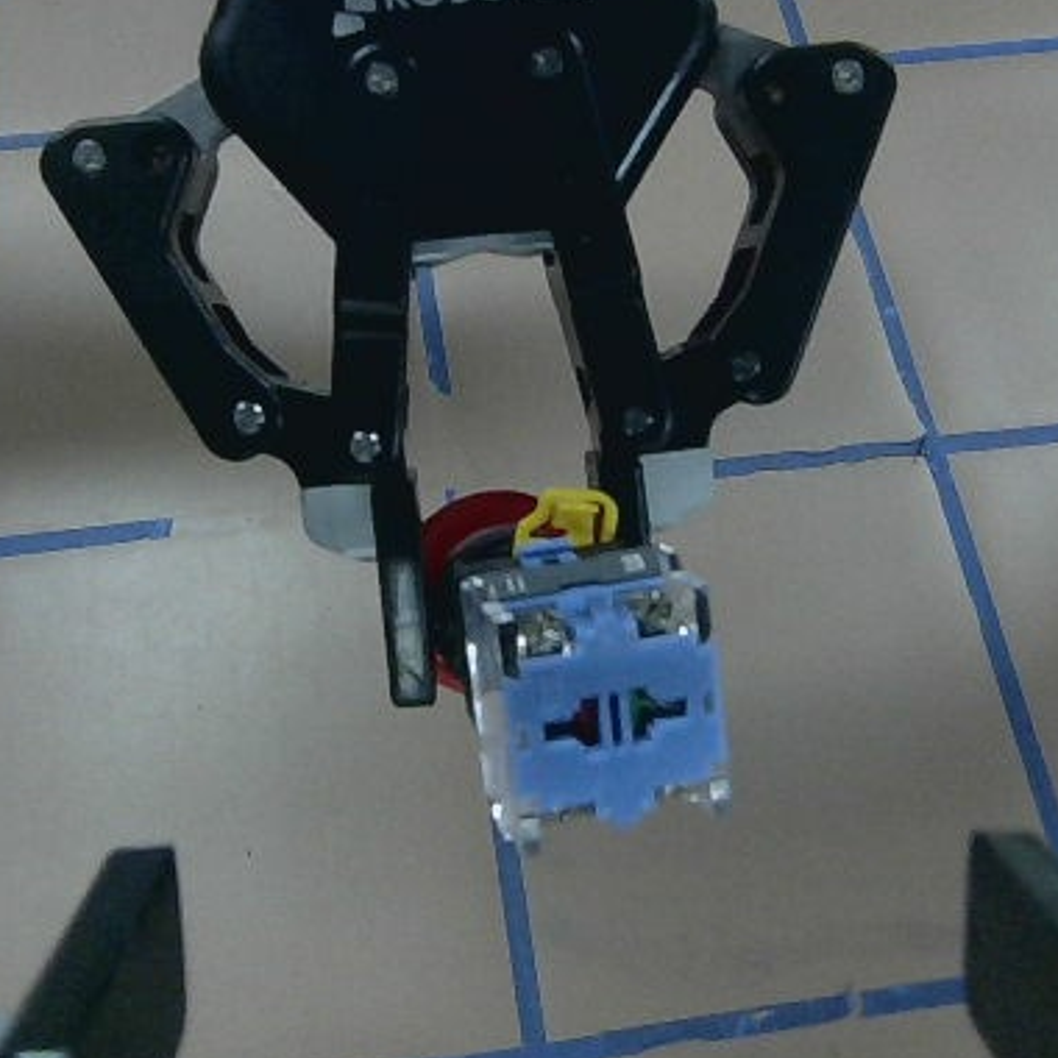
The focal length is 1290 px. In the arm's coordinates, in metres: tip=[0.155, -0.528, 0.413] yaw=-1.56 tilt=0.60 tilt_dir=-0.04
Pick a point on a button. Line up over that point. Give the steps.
Button: pixel (611, 708)
Where the gripper would land: (479, 1045)
Gap right in the image ≈ 0.007 m
Gap up in the image ≈ 0.024 m
Image right, in the arm's axes = (cos(yaw), sin(yaw)) = (cos(-1.56), sin(-1.56)) = (0.011, -1.000)
Image up, in the arm's axes = (-sin(yaw), cos(yaw)) = (1.000, 0.011)
Move = gap right × image right + gap up × image up = 0.007 × (0.011, -1.000) + 0.024 × (1.000, 0.011) = (0.024, -0.007) m
Goal = tip + move = (0.155, -0.528) + (0.024, -0.007) = (0.179, -0.535) m
Distance to move = √(0.024² + (-0.007)²) = 0.025 m
Lined up to begin with (within 0.02 m)? 0.025 ≥ 0.02, so no
